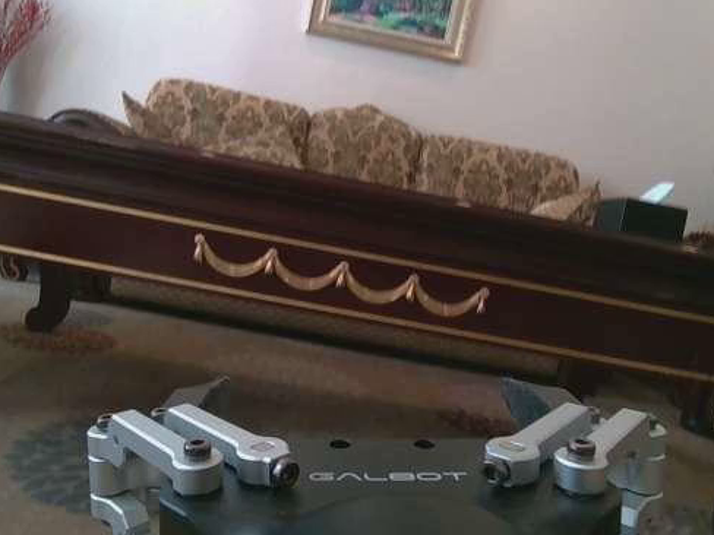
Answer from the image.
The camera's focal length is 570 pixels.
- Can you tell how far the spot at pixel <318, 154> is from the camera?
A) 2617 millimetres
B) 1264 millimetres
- A
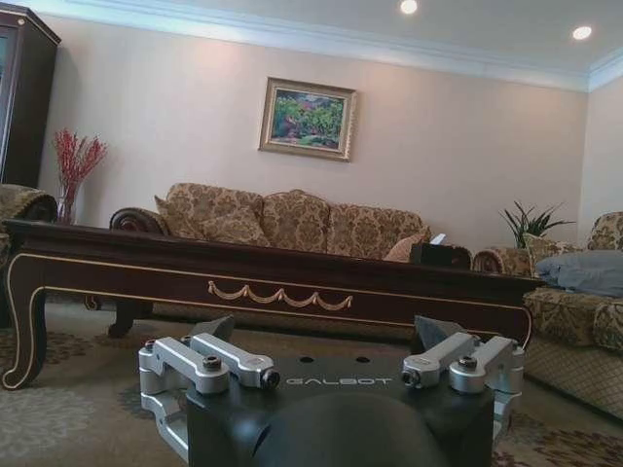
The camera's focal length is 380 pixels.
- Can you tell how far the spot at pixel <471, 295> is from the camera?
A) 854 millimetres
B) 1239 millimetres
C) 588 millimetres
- B
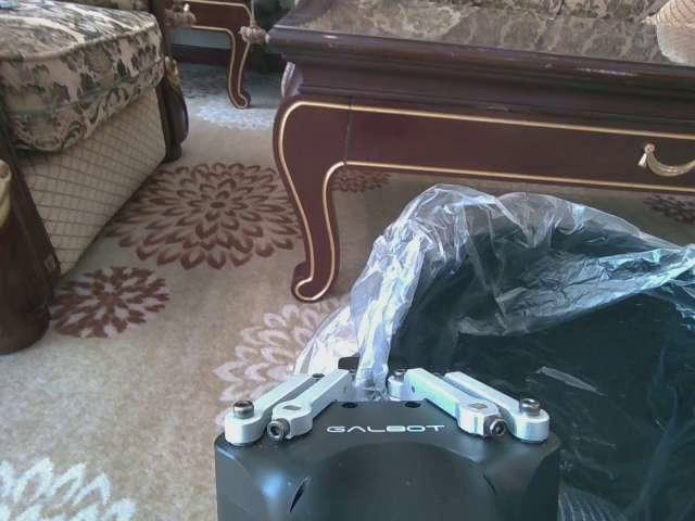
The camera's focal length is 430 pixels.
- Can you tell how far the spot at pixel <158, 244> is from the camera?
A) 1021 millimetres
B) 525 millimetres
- A
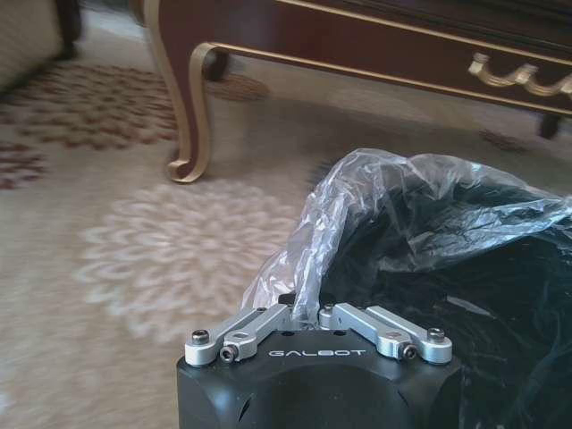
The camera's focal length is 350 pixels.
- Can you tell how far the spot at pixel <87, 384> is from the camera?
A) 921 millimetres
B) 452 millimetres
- B
